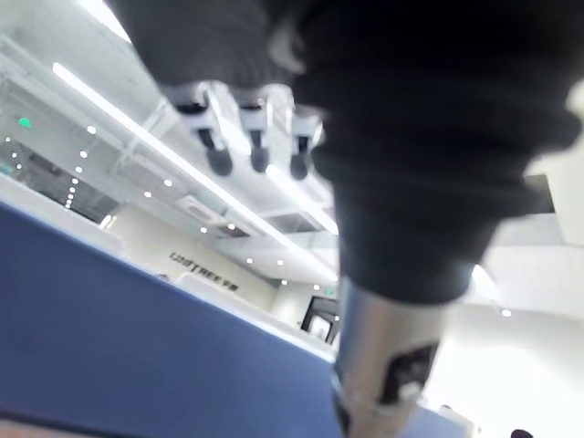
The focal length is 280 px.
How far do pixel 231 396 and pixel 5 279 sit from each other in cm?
8.1

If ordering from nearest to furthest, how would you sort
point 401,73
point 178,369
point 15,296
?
point 401,73 → point 15,296 → point 178,369

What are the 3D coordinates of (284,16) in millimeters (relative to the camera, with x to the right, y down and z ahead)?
(-3, -38, 51)

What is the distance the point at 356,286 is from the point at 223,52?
6.1 centimetres

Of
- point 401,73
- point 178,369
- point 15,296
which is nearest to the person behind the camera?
point 401,73

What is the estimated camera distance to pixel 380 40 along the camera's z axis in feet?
0.141

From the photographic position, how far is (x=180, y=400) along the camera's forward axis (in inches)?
3.74

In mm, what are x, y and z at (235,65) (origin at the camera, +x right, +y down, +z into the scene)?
(-15, -38, 66)

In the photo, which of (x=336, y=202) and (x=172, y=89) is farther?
(x=172, y=89)

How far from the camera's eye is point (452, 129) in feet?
0.143

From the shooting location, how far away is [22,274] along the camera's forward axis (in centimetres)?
7.7

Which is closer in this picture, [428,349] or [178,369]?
[428,349]

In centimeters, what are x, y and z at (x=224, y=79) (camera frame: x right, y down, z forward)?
(-2.0, -3.8, 7.3)

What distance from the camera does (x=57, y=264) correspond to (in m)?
0.083

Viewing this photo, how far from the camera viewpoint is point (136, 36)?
0.215 feet

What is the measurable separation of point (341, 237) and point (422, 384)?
0.042 meters

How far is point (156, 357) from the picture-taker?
9.3 cm

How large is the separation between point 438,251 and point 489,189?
14 millimetres

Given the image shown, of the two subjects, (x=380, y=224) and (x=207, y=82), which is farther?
(x=207, y=82)

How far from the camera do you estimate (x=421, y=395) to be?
0.191ft

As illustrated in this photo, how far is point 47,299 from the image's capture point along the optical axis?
0.080m

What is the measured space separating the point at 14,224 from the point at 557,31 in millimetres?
127

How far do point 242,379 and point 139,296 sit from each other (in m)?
0.052
